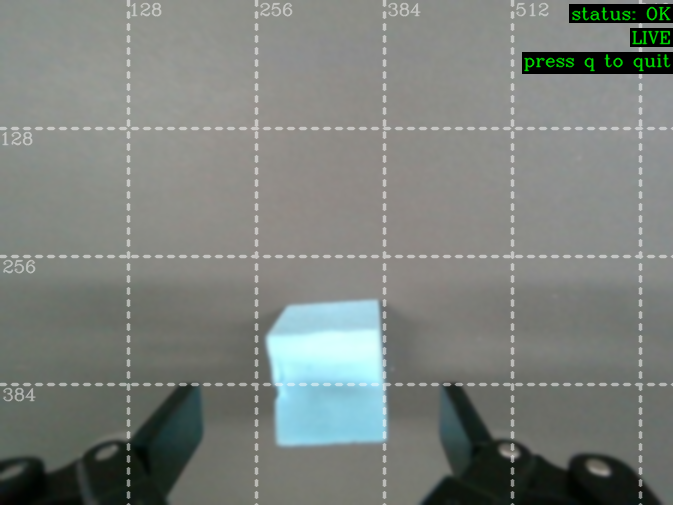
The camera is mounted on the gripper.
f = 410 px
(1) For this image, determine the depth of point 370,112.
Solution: 0.240 metres
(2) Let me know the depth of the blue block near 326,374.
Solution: 0.192 metres
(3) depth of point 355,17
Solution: 0.232 metres
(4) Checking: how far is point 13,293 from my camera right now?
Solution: 0.265 metres
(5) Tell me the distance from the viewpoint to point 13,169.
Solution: 0.252 metres
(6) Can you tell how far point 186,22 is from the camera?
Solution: 0.235 metres
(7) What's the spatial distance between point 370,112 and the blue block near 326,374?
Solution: 0.150 metres
